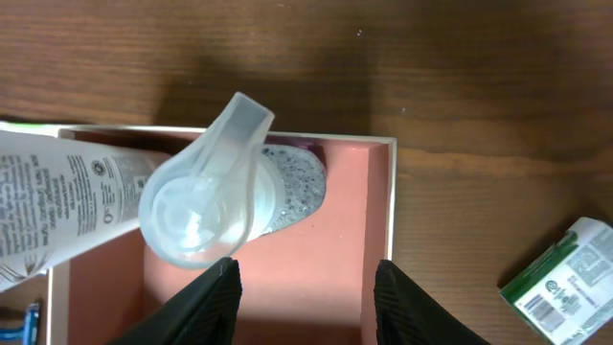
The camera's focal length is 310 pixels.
Operator: How far ahead of the fingertips is the white Pantene tube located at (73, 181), measured along the gripper's pointing direction?
Robot: 2.0 in
Operator: Is the white Pantene tube on the gripper's right or left side?
Robot: Left
Operator: vertical offset, wrist-cam image, gripper line to the white Pantene tube
Robot: Up by 0.4 in
